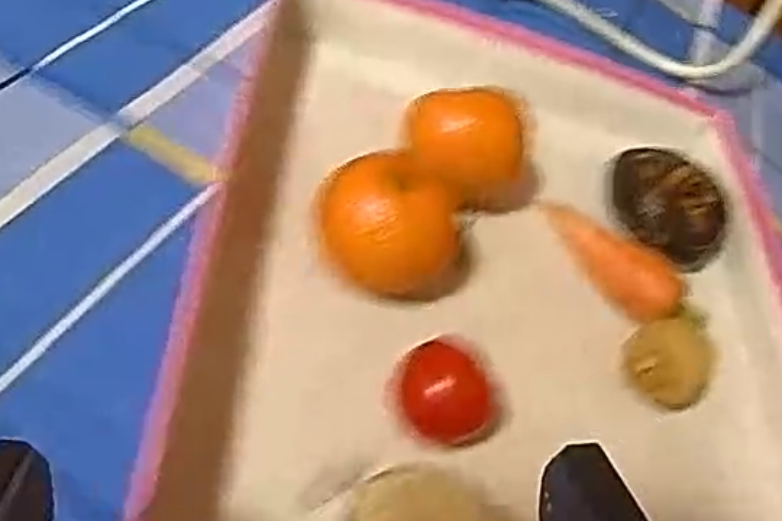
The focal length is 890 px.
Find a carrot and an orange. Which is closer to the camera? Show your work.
Carrot: at (633, 277), depth ≈ 26.7 cm
Orange: at (384, 217), depth ≈ 23.2 cm
Compare the depths: 23.2 < 26.7
Closer: orange
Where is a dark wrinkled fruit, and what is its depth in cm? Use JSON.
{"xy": [665, 197], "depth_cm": 29.1}
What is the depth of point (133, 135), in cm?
27.9
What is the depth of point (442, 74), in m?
0.337
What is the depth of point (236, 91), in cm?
30.8
